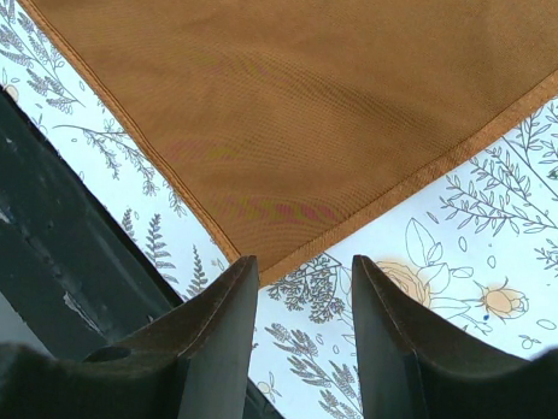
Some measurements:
Input: Is the spot at pixel [99, 29] more remote from the camera than the spot at pixel [511, 342]? True or false?
Output: True.
Input: Depth ordering question: the spot at pixel [136, 329] in front of the spot at pixel [357, 158] relative to the camera? True or false?
Output: False.
Input: Looking at this photo, is the spot at pixel [207, 82] or the spot at pixel [515, 39] farther from where the picture was taken? Use a full sentence.
Output: Between the spot at pixel [207, 82] and the spot at pixel [515, 39], the object deeper in the scene is the spot at pixel [207, 82].
Input: I need the actual distance from the spot at pixel [511, 342] to the spot at pixel [136, 329], not the on-screen one. Use a full sentence.
Output: From the spot at pixel [511, 342] to the spot at pixel [136, 329] it is 9 in.
Input: what depth is the spot at pixel [1, 194] at
Use a full sentence.
Output: Seen from the camera, the spot at pixel [1, 194] lies at a depth of 13 in.
